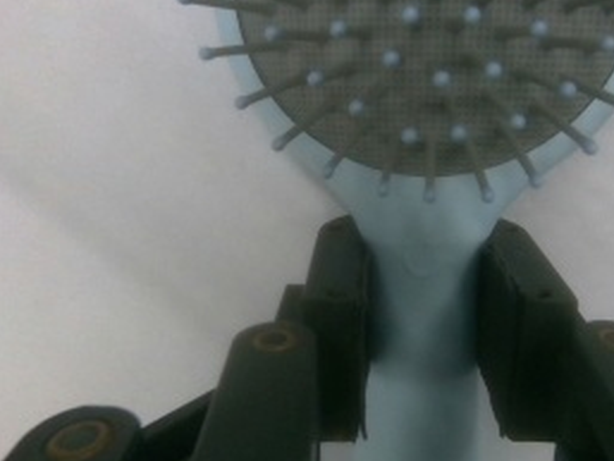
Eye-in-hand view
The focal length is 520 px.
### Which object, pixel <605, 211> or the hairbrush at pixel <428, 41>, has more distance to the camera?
pixel <605, 211>

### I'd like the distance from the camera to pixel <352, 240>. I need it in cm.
8.6

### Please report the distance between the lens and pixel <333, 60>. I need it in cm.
7.5

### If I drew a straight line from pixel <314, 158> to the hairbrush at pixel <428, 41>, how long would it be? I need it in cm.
2.5

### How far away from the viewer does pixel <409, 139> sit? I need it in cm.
7.6

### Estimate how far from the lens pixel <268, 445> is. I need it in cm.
5.3

